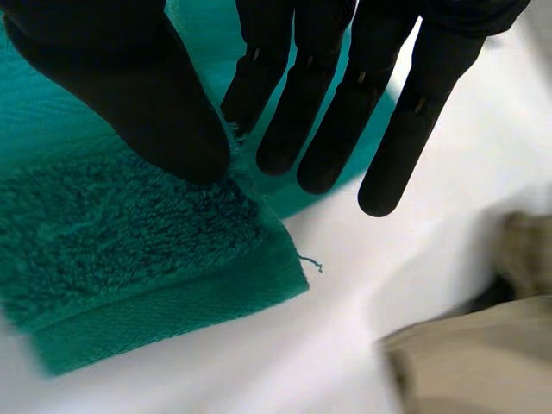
depth of the point at (x=421, y=336): 22.0 cm.
depth of the point at (x=488, y=70): 40.1 cm.
depth of the point at (x=283, y=176): 20.9 cm.
depth of the point at (x=274, y=192): 20.3 cm.
depth of the point at (x=511, y=157): 37.3 cm.
depth of the point at (x=309, y=291): 19.8 cm.
depth at the point at (x=250, y=386): 17.0 cm.
true distance the point at (x=309, y=291) to the point at (x=250, y=386): 6.0 cm.
